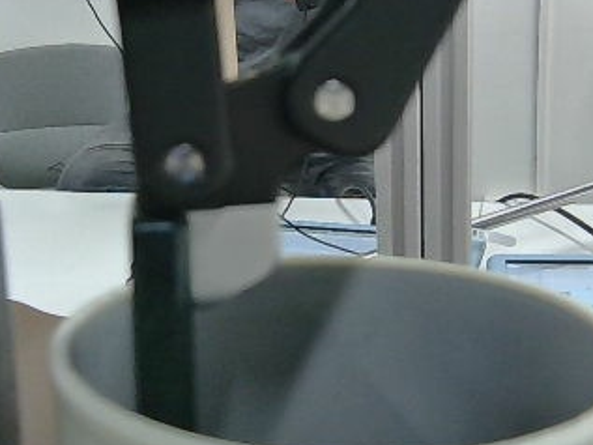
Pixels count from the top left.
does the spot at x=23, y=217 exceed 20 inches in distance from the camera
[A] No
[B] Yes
[B]

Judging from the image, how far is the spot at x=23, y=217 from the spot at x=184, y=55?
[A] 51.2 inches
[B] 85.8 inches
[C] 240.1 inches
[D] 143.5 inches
[A]

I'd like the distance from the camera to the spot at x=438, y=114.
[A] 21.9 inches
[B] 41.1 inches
[A]

